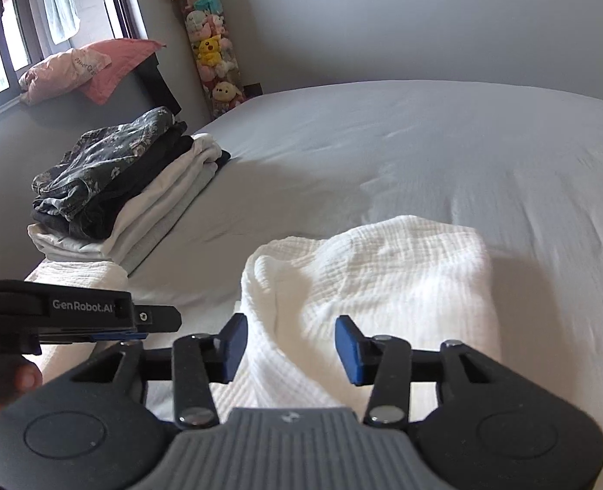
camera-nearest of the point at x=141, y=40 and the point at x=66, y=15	point at x=141, y=40
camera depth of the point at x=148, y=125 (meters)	0.48
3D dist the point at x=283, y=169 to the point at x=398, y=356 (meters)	0.52
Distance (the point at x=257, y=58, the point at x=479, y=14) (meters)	1.44
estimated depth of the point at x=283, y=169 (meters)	0.57
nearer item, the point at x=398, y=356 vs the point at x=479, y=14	point at x=398, y=356
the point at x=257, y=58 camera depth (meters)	1.89
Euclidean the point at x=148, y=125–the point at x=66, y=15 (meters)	2.39
